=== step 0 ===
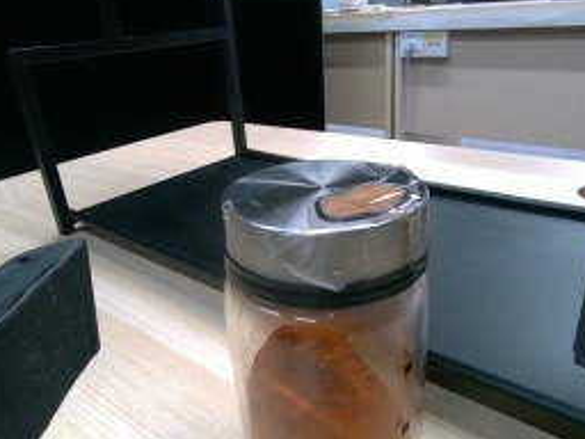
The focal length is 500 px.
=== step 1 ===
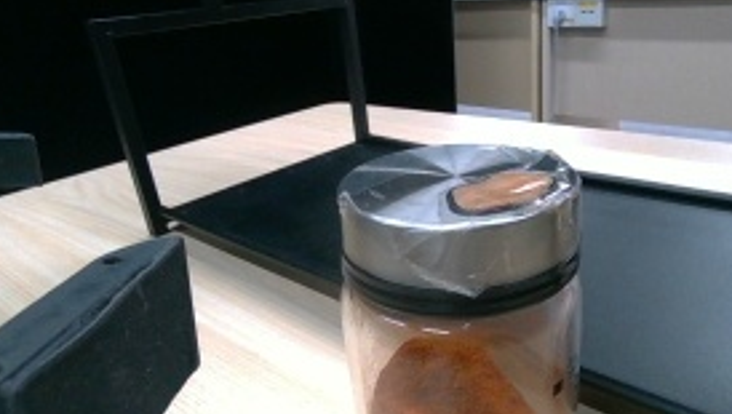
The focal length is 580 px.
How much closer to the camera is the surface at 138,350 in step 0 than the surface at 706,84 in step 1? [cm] 116.7
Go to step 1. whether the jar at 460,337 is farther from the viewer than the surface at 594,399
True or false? False.
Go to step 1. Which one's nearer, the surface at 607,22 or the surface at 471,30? surface at 607,22
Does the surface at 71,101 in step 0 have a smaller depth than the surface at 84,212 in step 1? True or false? False.
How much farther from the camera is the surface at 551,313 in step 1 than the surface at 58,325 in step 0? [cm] 6.2
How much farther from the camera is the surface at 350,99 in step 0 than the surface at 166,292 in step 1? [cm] 178.9
